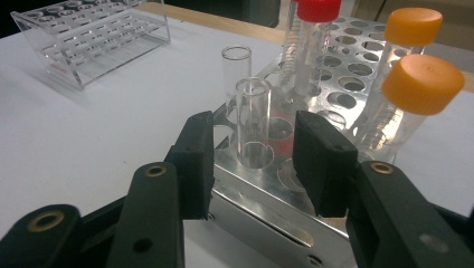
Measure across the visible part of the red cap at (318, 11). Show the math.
Actual size ≈ 2.0 cm
Opposite edges: (297, 11), (338, 11)
Size in the image = 338 − 297 = 41 px
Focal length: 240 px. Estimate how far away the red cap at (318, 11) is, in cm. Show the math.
Distance = focal length × actual size ÷ size in the image = 240 × 2.0 ÷ 41 = 11.7 cm
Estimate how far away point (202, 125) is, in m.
0.094
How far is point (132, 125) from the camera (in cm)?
24.8
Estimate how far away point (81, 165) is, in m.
0.213
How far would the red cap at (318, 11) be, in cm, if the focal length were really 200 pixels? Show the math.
Distance = focal length × actual size ÷ size in the image = 200 × 2.0 ÷ 41 = 9.8 cm
